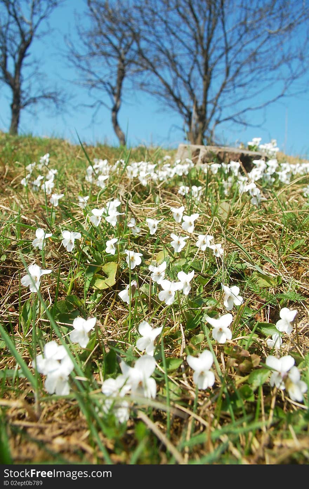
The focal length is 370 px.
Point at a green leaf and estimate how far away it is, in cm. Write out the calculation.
Location: (26, 314)
Edges: (24, 328), (27, 301)
Span in pixels = √((27 - 24)² + (328 - 301)²) = 27 px
Actual span ≈ 2.2 cm
Distance from the camera = focal length × actual span / span in pixels = 370 × 2.2 / 27 = 30.1 cm
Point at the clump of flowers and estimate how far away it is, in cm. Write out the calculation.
Location: (54, 368)
Edges: (49, 342), (60, 395)
Span in pixels = √((60 - 49)² + (395 - 342)²) = 54 px
Actual span ≈ 3.2 cm
Distance from the camera = focal length × actual span / span in pixels = 370 × 3.2 / 54 = 21.9 cm
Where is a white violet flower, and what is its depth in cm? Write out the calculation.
Location: (141, 376)
Edges: (136, 359), (148, 397)
Span in pixels = √((148 - 136)² + (397 - 359)²) = 40 px
Actual span ≈ 2.3 cm
Distance from the camera = focal length × actual span / span in pixels = 370 × 2.3 / 40 = 21.3 cm
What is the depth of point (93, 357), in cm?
26.8
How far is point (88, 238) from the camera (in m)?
0.379
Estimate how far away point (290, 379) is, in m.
0.223
